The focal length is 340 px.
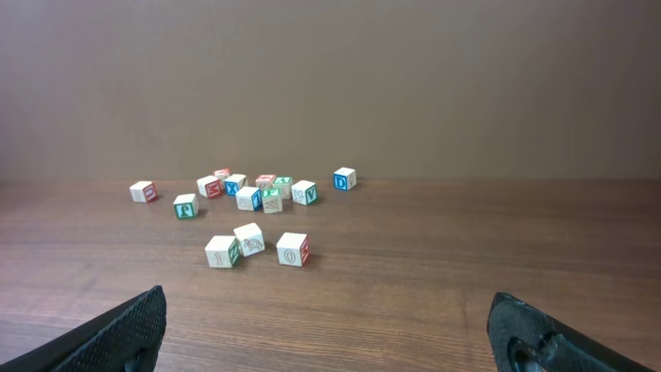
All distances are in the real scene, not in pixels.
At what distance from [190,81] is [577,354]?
26.26 inches

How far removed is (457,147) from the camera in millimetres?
582

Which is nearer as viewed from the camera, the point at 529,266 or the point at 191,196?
the point at 529,266

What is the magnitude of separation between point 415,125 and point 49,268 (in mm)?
589

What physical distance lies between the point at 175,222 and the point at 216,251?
6.66 inches

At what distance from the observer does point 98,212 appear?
60.0 cm

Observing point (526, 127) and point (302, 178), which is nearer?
point (526, 127)

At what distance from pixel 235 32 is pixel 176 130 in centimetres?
23.4

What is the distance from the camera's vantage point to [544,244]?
0.41m

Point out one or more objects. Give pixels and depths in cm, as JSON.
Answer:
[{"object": "plain wall", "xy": [331, 71], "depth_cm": 56.4}]

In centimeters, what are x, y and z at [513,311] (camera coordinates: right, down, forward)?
(4.7, 3.2, 8.3)

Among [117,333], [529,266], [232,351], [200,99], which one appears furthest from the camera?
[200,99]

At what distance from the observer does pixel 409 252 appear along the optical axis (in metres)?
0.42

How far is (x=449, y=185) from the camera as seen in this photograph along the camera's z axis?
57.8 cm

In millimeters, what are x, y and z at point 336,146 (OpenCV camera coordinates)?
(16, -72, 621)

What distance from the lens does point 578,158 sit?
0.55 meters

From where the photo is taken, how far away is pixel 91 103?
0.67 meters

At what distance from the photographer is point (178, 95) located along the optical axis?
63.2 centimetres
